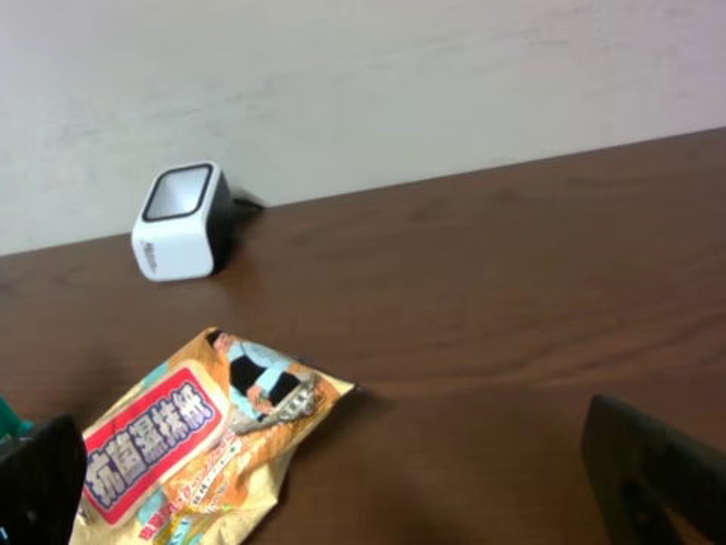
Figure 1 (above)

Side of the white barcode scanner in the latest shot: left.
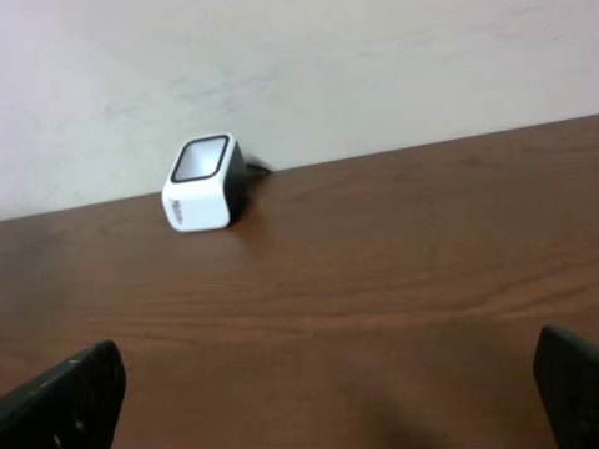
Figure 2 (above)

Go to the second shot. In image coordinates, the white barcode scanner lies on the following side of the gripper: left.
